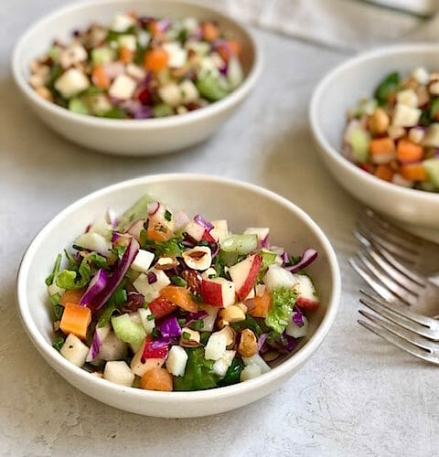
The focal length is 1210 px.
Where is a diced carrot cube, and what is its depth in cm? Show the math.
Position in the image: (76, 320)
Edge pixels: (74, 303), (79, 337)
Apparent span = sqrt((79 - 74)^2 + (337 - 303)^2) = 34 px
True span ≈ 1.8 cm
Depth = focal length * true span / apparent span = 1210 * 1.8 / 34 = 64.1 cm
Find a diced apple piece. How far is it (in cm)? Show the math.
Position in the image: (245, 275)
Edge pixels: (238, 297), (253, 255)
Apparent span = sqrt((253 - 238)^2 + (297 - 255)^2) = 45 px
True span ≈ 2.4 cm
Depth = focal length * true span / apparent span = 1210 * 2.4 / 45 = 64.5 cm
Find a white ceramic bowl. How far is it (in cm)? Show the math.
Position in the image: (195, 202)
Edge pixels: (19, 306), (335, 260)
Apparent span = sqrt((335 - 19)^2 + (306 - 260)^2) = 319 px
True span ≈ 18.0 cm
Depth = focal length * true span / apparent span = 1210 * 18.0 / 319 = 68.3 cm
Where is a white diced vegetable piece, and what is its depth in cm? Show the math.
Position in the image: (153, 287)
Edge pixels: (138, 292), (166, 276)
Apparent span = sqrt((166 - 138)^2 + (292 - 276)^2) = 32 px
True span ≈ 1.7 cm
Depth = focal length * true span / apparent span = 1210 * 1.7 / 32 = 64.3 cm
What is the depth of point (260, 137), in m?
0.861
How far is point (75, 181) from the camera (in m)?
0.811
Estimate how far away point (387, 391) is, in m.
0.662
